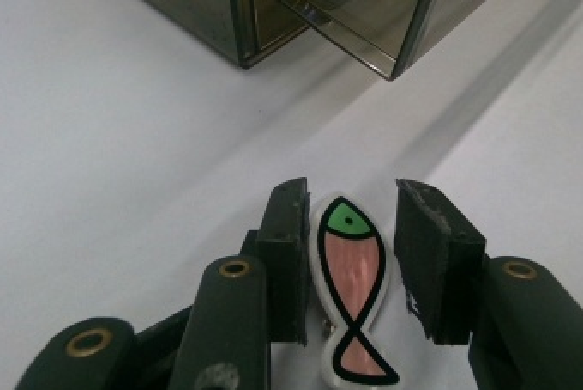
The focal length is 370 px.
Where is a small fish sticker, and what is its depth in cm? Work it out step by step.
Location: (347, 251)
Opposite edges: (321, 301), (384, 293)
Span in the image = sqrt((384 - 321)^2 + (301 - 293)^2) = 64 px
True span ≈ 1.6 cm
Depth = focal length * true span / span in the image = 370 * 1.6 / 64 = 9.2 cm
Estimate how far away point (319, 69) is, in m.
0.149
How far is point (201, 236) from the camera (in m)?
0.112
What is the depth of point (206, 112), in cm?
13.5
